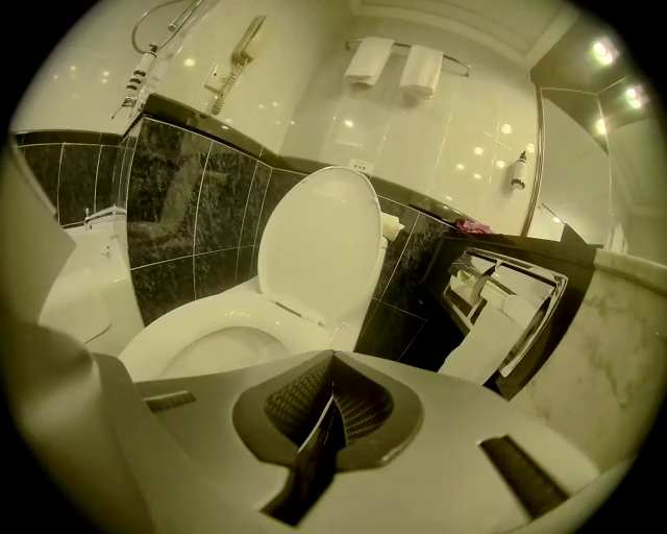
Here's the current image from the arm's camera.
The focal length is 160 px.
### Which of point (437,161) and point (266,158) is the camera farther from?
Point (266,158).

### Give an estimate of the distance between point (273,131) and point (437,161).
69.7 cm.

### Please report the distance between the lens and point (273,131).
53.2 cm.

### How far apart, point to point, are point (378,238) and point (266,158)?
62.2 cm.

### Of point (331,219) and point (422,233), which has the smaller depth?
Point (331,219).

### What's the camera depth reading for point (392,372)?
7.1 cm.

